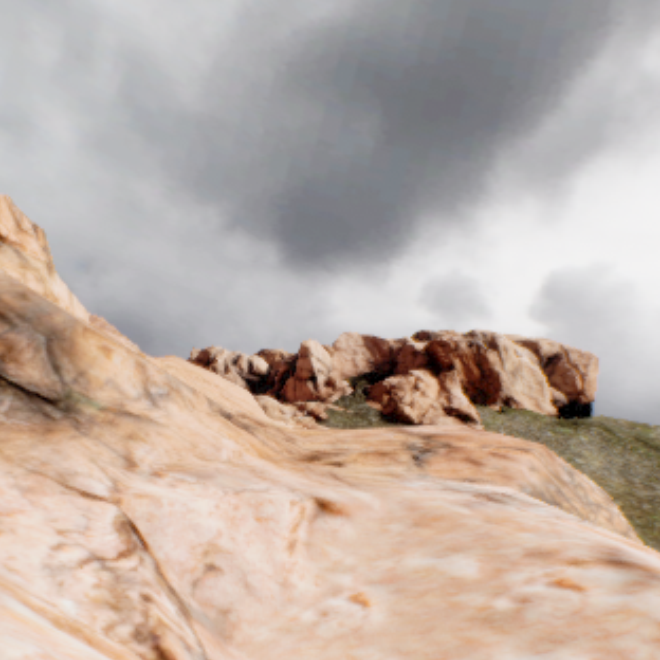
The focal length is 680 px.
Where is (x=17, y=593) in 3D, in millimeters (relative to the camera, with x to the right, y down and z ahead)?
(-2642, 2226, 5212)

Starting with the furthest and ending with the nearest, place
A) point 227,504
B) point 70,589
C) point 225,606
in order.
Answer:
point 227,504 > point 225,606 > point 70,589

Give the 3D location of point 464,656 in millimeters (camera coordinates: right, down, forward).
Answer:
(1417, 3481, 6830)

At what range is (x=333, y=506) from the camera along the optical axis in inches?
414

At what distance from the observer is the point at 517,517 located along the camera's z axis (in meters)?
10.9

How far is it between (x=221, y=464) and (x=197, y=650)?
19.7 feet

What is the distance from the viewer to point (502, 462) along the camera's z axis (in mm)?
15062

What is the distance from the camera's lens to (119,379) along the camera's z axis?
42.8 feet

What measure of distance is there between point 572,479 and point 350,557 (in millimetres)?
8201

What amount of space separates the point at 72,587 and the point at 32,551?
706mm

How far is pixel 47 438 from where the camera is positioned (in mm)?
9277

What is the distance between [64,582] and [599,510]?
12.6 meters

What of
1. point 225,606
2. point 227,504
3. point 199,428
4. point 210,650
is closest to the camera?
point 210,650

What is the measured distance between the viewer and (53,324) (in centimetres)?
1275

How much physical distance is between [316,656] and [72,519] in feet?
10.5

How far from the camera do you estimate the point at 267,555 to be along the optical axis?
8.83 m

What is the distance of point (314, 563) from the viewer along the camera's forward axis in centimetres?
912

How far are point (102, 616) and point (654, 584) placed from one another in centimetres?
624

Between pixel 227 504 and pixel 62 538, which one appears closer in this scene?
pixel 62 538

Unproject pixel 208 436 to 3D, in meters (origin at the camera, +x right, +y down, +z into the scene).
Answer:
(-2.49, 2.22, 13.35)

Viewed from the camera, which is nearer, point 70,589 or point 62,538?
point 70,589

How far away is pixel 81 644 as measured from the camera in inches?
184
